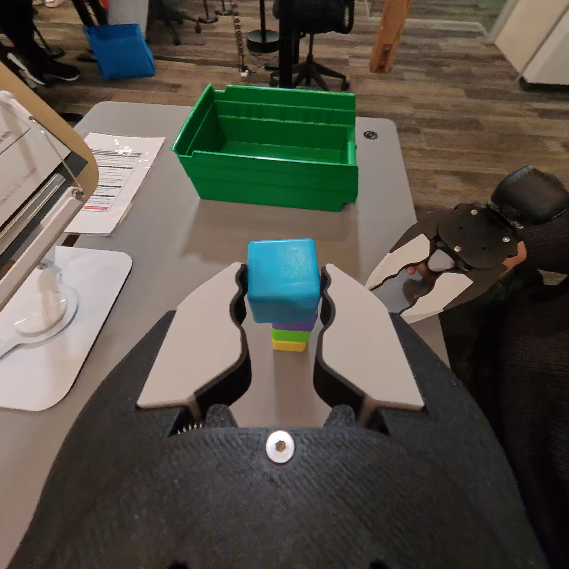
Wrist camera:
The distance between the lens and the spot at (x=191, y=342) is 7.9 cm.
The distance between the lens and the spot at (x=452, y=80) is 222.9 cm.
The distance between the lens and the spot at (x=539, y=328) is 29.6 cm.
